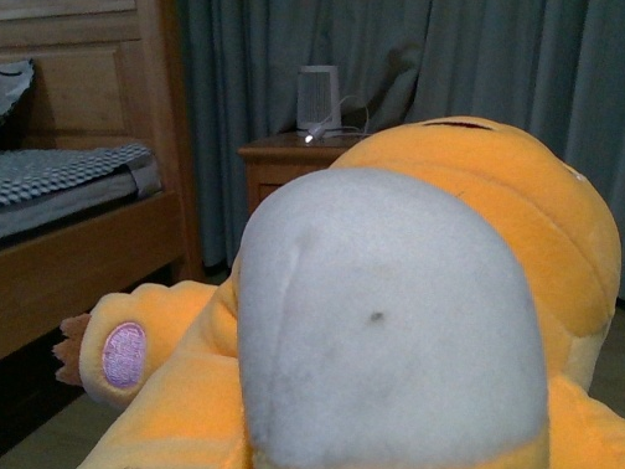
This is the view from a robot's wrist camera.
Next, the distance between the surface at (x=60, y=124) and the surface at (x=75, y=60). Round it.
about 6 inches
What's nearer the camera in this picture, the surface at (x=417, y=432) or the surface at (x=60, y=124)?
the surface at (x=417, y=432)
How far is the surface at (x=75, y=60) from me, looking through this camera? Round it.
about 43 inches
